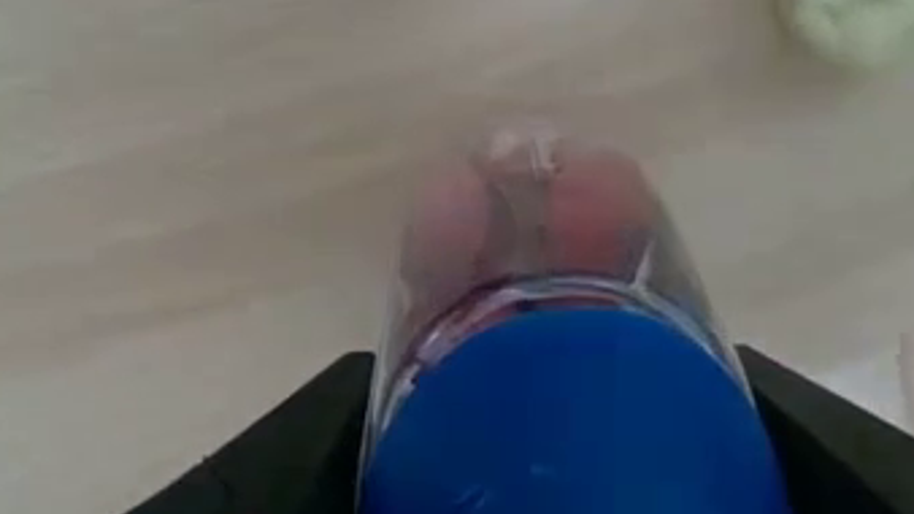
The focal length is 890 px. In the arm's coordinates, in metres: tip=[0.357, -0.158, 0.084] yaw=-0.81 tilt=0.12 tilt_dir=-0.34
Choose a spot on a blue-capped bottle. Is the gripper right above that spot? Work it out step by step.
Blue-capped bottle: at (563, 423)
Going straight down, the gripper lands at: (539, 387)
Error right in the picture ≈ -0.005 m, ignoring height (the point only appears right of the landing spot because of the viewpoint)
Error up in the picture ≈ 0.015 m, ignoring height (the point only appears below the landing spot because of the viewpoint)
Picture right, in the arm's axes = (cos(yaw), sin(yaw)) = (cos(-0.81), sin(-0.81)) = (0.689, -0.724)
Picture up, in the arm's axes = (-sin(yaw), cos(yaw)) = (0.724, 0.689)
Move = error right × picture right + error up × picture up = -0.005 × (0.689, -0.724) + 0.015 × (0.724, 0.689) = (0.007, 0.014) m
Goal = tip + move = (0.357, -0.158) + (0.007, 0.014) = (0.364, -0.144) m
Length of the move = √(0.007² + 0.014²) = 0.016 m
Lined up (within 0.02 m)? 0.016 < 0.02, so yes
